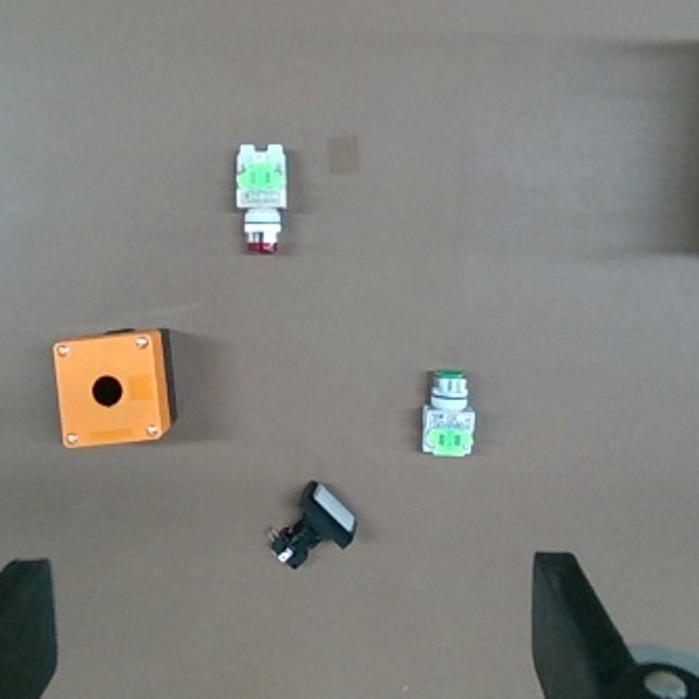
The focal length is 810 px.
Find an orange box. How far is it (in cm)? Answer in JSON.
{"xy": [114, 379], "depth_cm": 58.8}
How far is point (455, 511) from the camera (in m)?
0.650
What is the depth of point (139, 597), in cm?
64.6
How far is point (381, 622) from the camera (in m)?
0.650
